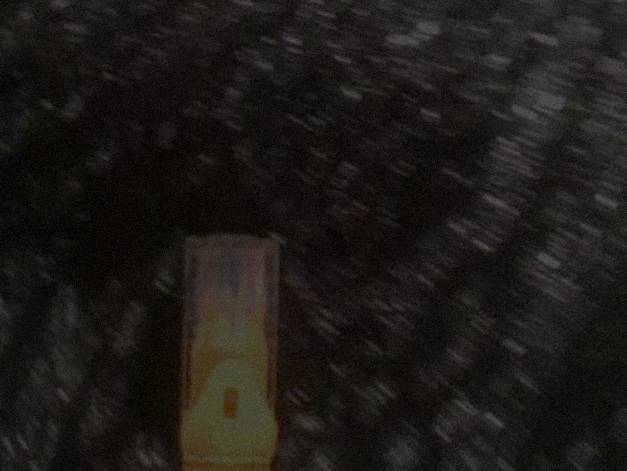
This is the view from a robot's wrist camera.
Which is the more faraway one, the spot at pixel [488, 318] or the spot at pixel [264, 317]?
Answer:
The spot at pixel [488, 318] sits farther back.
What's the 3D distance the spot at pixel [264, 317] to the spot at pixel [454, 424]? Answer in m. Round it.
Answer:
About 0.05 meters apart.
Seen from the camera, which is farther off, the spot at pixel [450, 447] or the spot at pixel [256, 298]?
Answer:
The spot at pixel [450, 447] is more distant.
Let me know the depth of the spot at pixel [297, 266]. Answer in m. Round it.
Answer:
Roughly 0.15 meters from the viewpoint.
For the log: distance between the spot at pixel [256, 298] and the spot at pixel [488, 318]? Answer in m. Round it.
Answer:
~0.04 meters
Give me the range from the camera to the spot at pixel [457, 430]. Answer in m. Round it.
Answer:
It's roughly 0.17 meters from the lens.
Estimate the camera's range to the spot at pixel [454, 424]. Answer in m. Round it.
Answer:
0.17 meters or so.
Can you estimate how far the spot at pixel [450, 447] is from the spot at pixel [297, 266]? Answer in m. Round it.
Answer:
Looks like 0.04 meters.
